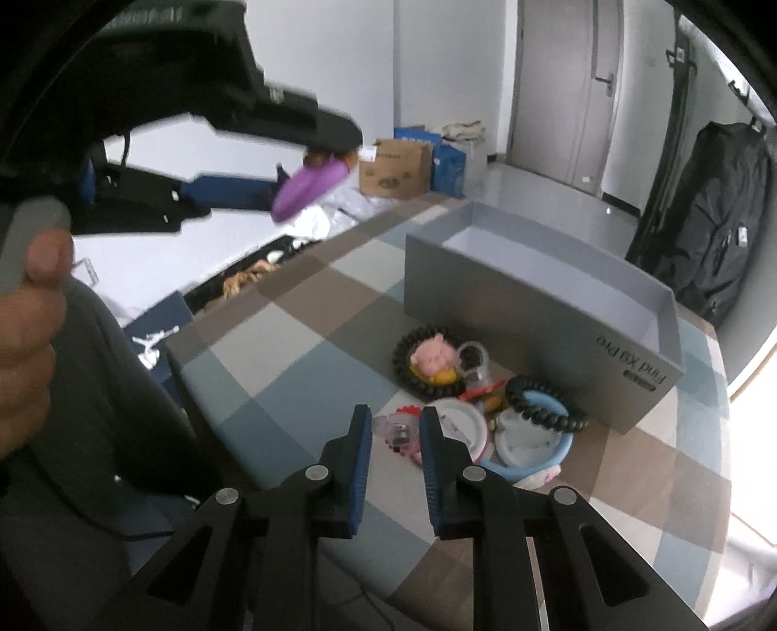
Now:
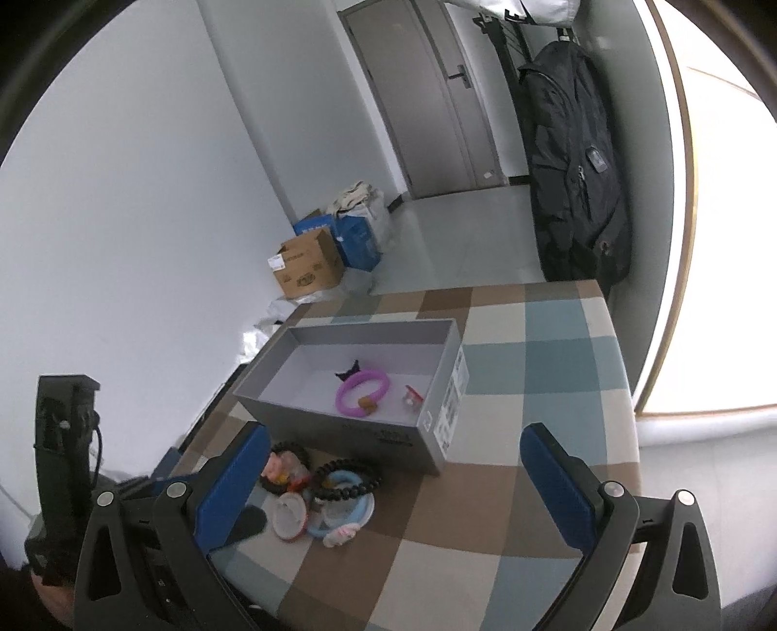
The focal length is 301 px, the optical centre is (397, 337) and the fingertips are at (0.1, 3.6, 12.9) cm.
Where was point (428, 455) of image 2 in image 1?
[647, 408]
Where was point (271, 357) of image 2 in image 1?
[448, 220]
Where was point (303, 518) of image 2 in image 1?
[483, 441]
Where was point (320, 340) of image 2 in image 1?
[499, 230]
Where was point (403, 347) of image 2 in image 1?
[603, 287]
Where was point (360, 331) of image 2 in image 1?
[553, 242]
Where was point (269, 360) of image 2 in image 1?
[444, 222]
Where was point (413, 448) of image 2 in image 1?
[648, 395]
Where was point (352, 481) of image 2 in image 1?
[557, 410]
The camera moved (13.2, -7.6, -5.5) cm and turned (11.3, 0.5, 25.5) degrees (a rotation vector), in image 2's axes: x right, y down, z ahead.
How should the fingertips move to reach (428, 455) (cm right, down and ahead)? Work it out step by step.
Same point in image 1: (647, 408)
Lens distortion: too large to triangulate
Estimated depth ≈ 17.5 cm
Right of the camera ≈ 1.9 cm
Down from the camera ≈ 7.3 cm
Offset = (right, down, depth) − fingertips = (1.9, 7.3, 17.5) − (0.1, 3.6, 12.9) = (1.8, 3.7, 4.6) cm
Is that point where the fingertips would close? no
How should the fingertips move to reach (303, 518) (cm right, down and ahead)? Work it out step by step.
Same point in image 1: (483, 441)
Lens distortion: too large to triangulate
Estimated depth ≈ 18.2 cm
Right of the camera ≈ -6.8 cm
Down from the camera ≈ 13.2 cm
Offset = (right, down, depth) − fingertips = (-6.8, 13.2, 18.2) − (0.1, 3.6, 12.9) = (-6.9, 9.6, 5.3) cm
Is that point where the fingertips would close? no
